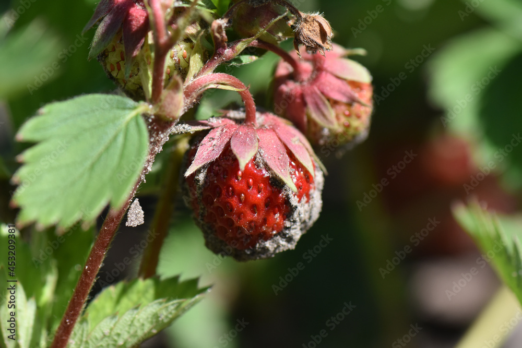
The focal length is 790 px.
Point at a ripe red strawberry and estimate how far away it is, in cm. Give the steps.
Location: (252, 187)
Edges: (229, 114), (267, 256)
Span in pixels = √((267 - 229)² + (256 - 114)²) = 147 px
Real span ≈ 2.4 cm
Depth = focal length × real span / span in pixels = 790 × 2.4 / 147 = 12.9 cm
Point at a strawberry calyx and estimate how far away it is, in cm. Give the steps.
Location: (252, 143)
Edges: (176, 131), (318, 159)
Span in pixels = √((318 - 176)² + (159 - 131)²) = 145 px
Real span ≈ 2.3 cm
Depth = focal length × real span / span in pixels = 790 × 2.3 / 145 = 12.5 cm
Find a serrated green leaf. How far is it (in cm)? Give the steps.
Location: (80, 159)
Edges: (19, 222), (135, 103)
Span in pixels = √((135 - 19)² + (222 - 103)²) = 166 px
Real span ≈ 2.2 cm
Depth = focal length × real span / span in pixels = 790 × 2.2 / 166 = 10.5 cm
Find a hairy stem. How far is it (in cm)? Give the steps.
Location: (163, 211)
Edges: (145, 277), (184, 137)
Span in pixels = √((184 - 145)² + (277 - 137)²) = 145 px
Real span ≈ 2.7 cm
Depth = focal length × real span / span in pixels = 790 × 2.7 / 145 = 14.7 cm
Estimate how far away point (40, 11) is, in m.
0.18
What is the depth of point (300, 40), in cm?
12.1
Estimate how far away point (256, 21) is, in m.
0.12
